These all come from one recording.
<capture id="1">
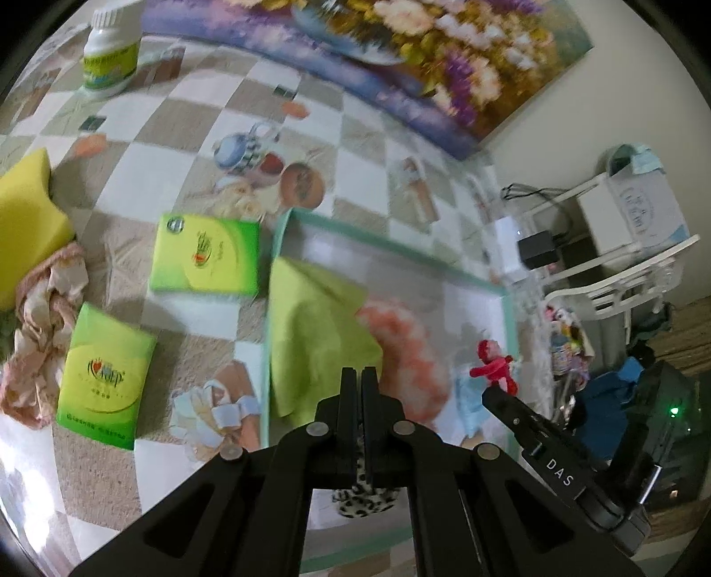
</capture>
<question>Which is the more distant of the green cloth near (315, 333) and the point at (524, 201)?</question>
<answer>The point at (524, 201).</answer>
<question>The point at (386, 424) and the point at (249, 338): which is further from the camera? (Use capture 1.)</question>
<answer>The point at (249, 338).</answer>
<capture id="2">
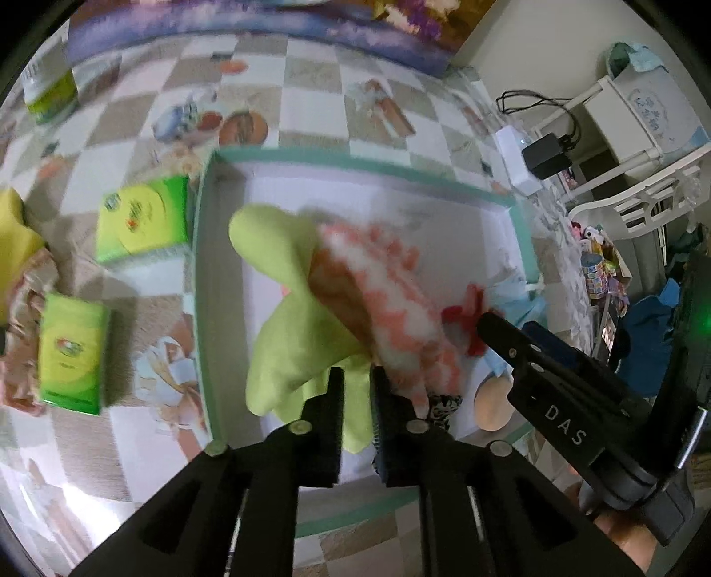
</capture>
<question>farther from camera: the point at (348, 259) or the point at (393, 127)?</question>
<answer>The point at (393, 127).</answer>
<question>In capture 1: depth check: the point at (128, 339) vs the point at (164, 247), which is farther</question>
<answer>The point at (164, 247).</answer>
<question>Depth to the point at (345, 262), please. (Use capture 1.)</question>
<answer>21.0 cm.</answer>
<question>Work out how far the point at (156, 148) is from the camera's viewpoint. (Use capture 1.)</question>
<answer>14.3 cm.</answer>
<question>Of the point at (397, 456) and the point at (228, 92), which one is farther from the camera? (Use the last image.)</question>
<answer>The point at (228, 92).</answer>
